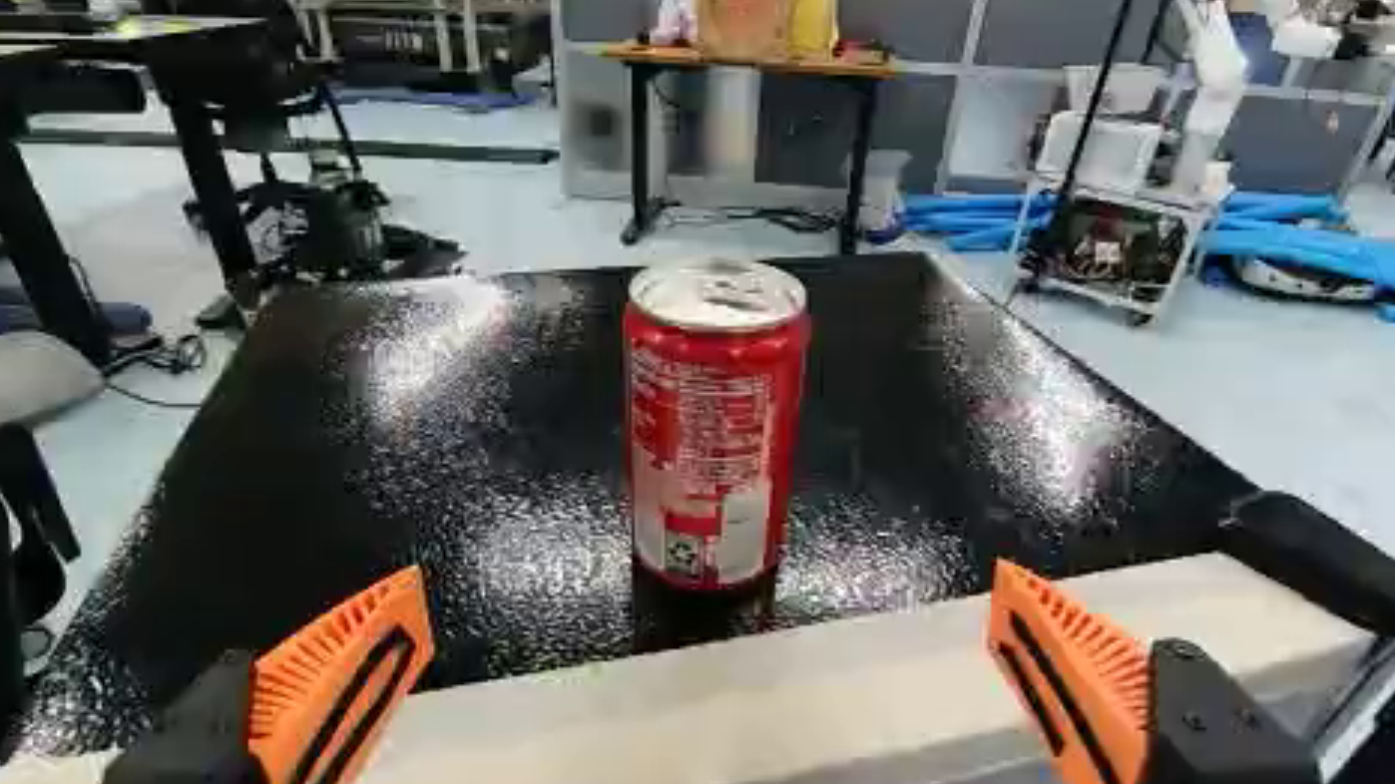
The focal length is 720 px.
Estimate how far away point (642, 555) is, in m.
0.255
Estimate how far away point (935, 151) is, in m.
3.072
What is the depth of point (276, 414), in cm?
33.6
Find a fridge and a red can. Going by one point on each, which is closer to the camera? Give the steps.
Fridge: at (444, 444), depth ~ 32.3 cm
Red can: at (716, 432), depth ~ 21.2 cm
Depths: 21.2 < 32.3
Closer to the camera: red can
